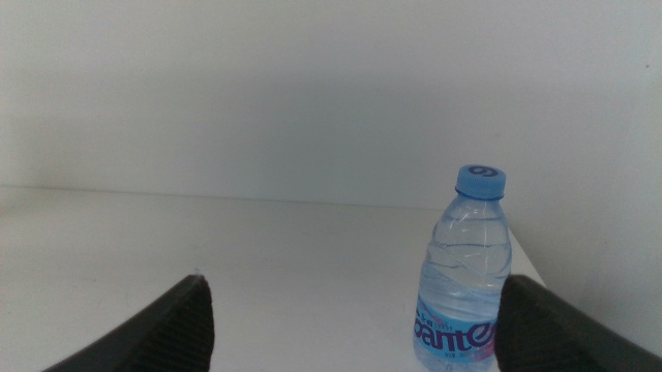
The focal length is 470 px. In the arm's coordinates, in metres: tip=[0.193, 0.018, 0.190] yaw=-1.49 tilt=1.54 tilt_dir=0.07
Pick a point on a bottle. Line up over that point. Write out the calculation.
Bottle: at (465, 270)
Where the gripper would land: below the picture
Offset right in the picture ≈ 0.095 m
Offset up in the picture ≈ 0.184 m
Picture right, in the arm's axes = (cos(yaw), sin(yaw)) = (cos(-1.49), sin(-1.49)) = (0.081, -0.997)
Picture up, in the arm's axes = (-sin(yaw), cos(yaw)) = (0.997, 0.081)
Move = offset right * picture right + offset up * picture up = 0.095 * (0.081, -0.997) + 0.184 * (0.997, 0.081) = (0.191, -0.080) m
New position = tip + move = (0.193, 0.018) + (0.191, -0.080) = (0.384, -0.062) m
Length of the move = sqrt(0.191^2 + (-0.080)^2) = 0.207 m
Already lined up (within 0.02 m)? 0.207 >= 0.02, so no
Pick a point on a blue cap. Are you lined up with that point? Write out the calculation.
Blue cap: at (481, 180)
Where the gripper would land: below the picture
Offset right in the picture ≈ 0.096 m
Offset up in the picture ≈ 0.192 m
Picture right, in the arm's axes = (cos(yaw), sin(yaw)) = (cos(-1.49), sin(-1.49)) = (0.081, -0.997)
Picture up, in the arm's axes = (-sin(yaw), cos(yaw)) = (0.997, 0.081)
Move = offset right * picture right + offset up * picture up = 0.096 * (0.081, -0.997) + 0.192 * (0.997, 0.081) = (0.199, -0.080) m
New position = tip + move = (0.193, 0.018) + (0.199, -0.080) = (0.392, -0.062) m
Length of the move = sqrt(0.199^2 + (-0.080)^2) = 0.214 m
Lined up (within 0.02 m)? 0.214 >= 0.02, so no
